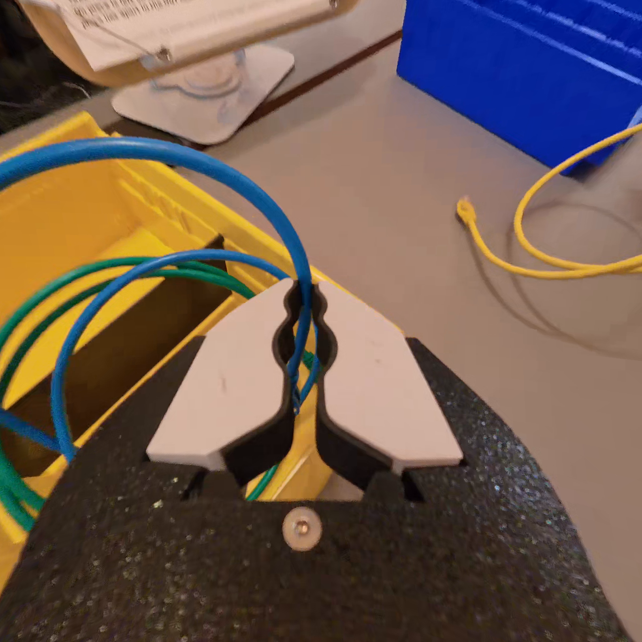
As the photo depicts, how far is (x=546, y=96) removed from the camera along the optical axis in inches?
13.41

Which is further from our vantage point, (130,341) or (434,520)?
(130,341)

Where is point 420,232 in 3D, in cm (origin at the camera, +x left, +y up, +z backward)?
(-10.2, 9.3, -33.3)

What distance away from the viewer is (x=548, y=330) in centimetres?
29.7

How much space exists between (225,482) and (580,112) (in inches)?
18.00

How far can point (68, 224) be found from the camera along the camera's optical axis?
0.253m

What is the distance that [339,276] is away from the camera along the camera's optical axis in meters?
0.305

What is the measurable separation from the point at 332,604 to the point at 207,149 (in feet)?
1.388

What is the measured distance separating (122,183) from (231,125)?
179 mm

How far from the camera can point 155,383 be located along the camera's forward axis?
7.8cm

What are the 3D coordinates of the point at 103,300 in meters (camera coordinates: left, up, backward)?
(0.103, 0.010, -0.144)

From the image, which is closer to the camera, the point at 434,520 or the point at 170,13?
the point at 434,520

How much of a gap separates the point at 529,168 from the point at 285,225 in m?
0.401

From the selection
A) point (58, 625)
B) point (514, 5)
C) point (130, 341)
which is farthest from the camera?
point (514, 5)

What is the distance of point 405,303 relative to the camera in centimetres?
29.8

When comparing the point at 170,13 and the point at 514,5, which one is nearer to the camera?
the point at 170,13

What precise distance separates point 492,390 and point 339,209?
22.3cm

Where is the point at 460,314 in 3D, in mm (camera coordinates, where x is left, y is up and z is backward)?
(-126, 7, -297)

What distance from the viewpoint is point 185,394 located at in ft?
0.246

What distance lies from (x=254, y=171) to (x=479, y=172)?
0.260 m

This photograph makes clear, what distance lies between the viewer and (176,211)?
0.230 m

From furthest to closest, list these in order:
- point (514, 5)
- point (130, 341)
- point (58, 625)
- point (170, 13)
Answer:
point (514, 5) > point (170, 13) > point (130, 341) > point (58, 625)

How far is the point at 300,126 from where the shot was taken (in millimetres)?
391
